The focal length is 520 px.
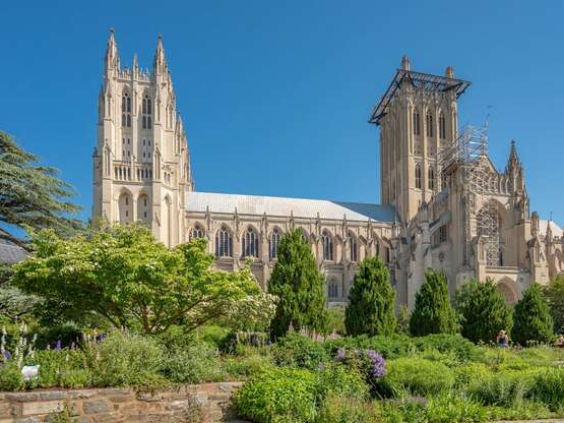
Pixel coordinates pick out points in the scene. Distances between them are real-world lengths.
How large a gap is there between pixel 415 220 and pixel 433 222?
7.60m

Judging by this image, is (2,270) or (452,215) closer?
(2,270)

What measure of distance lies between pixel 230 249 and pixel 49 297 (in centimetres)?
4702

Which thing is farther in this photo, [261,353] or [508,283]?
[508,283]

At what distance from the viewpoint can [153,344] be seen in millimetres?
11288

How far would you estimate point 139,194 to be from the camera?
56.1 m

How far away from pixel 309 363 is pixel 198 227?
49.6 meters

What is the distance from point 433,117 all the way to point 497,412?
218ft

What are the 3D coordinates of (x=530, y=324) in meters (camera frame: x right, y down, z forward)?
(12.22, 5.56, 25.24)

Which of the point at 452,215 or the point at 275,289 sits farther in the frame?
the point at 452,215

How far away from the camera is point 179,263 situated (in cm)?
1361

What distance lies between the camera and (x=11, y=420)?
345 inches

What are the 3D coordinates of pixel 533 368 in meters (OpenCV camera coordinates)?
(5.93, 3.71, 12.14)

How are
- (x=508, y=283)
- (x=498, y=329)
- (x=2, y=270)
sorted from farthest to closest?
(x=508, y=283) → (x=498, y=329) → (x=2, y=270)

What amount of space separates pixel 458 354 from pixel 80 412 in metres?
10.5

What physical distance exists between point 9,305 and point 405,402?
12.3 meters

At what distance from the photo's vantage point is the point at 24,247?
1796 centimetres

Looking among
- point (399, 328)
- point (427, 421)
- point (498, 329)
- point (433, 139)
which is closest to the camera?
point (427, 421)

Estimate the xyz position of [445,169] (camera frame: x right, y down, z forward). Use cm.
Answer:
(1814, -467, 5732)

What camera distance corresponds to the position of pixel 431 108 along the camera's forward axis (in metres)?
71.3

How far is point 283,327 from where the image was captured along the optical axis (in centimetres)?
1798

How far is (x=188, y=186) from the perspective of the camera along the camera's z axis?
68.6m

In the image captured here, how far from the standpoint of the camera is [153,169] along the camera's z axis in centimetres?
5635
